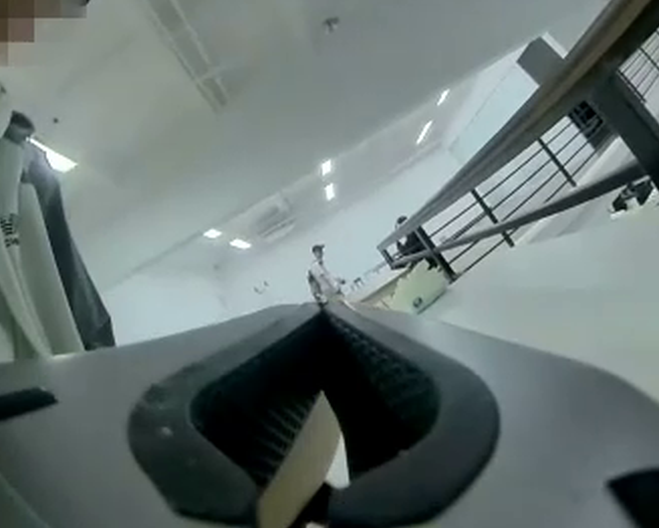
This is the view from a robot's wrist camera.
From the lens, the spot at pixel (293,109) is about 2.99 metres away.
Going straight from the spot at pixel (317,75) to the spot at pixel (329,134) covers 0.77 metres.
The spot at pixel (567,244) appears at a camera distance of 0.50 metres.
From the look of it, the spot at pixel (329,134) is 3.40 metres from the camera.
From the lens, the spot at pixel (283,69) is about 2.56 metres away.
The scene depth at the spot at pixel (287,105) is 2.92 metres.
